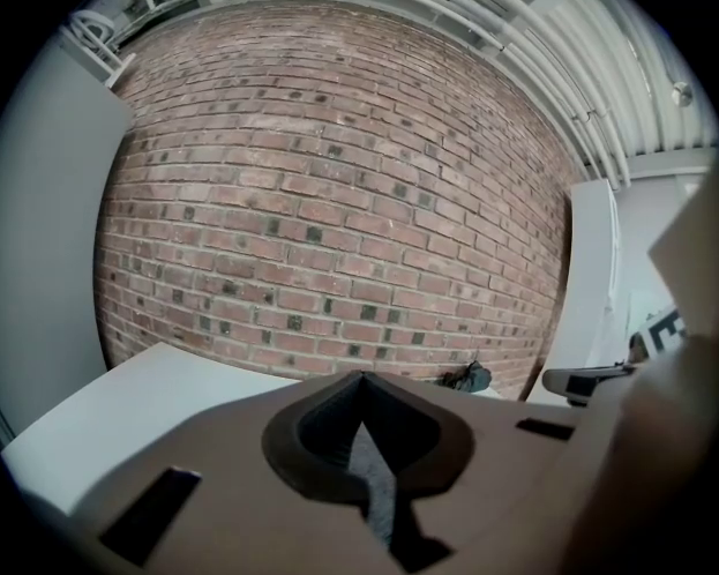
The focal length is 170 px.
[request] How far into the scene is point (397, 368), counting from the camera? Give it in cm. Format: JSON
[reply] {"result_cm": 52.2}
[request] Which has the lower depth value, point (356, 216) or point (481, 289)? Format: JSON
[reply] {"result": "point (356, 216)"}
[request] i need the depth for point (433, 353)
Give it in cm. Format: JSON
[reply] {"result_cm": 54.2}
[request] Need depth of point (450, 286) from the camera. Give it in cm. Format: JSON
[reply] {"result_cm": 51.5}
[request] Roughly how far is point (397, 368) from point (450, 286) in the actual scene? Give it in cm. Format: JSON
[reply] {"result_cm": 31.1}
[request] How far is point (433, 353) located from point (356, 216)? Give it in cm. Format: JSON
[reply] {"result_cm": 49.6}
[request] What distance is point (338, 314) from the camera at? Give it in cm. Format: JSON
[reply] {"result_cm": 45.8}
